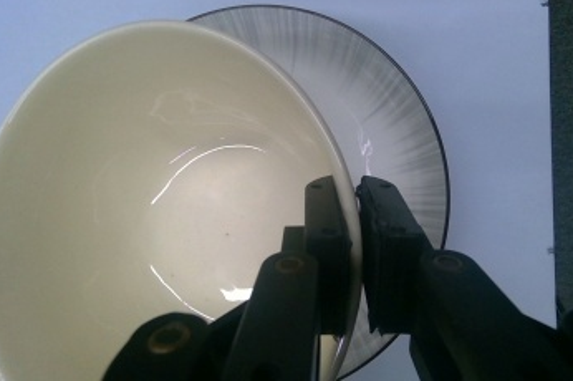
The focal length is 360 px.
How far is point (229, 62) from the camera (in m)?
0.086
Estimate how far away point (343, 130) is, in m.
0.180
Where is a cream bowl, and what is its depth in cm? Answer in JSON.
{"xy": [164, 144], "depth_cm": 13.7}
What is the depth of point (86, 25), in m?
0.219
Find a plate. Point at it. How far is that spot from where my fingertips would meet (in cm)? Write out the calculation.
Where the fingertips would meet: pixel (345, 203), depth ≈ 11.2 cm
Plate: pixel (355, 83), depth ≈ 17.3 cm
Forward = object depth - fingertip depth = 17.3 - 11.2 = 6.1 cm
Right of the fingertips ≈ 0.9 cm
Down from the fingertips ≈ -5.4 cm
Distance = √(forward² + right² + down²) = √(6.1² + 0.9² + (-5.4)²) = 8.2 cm
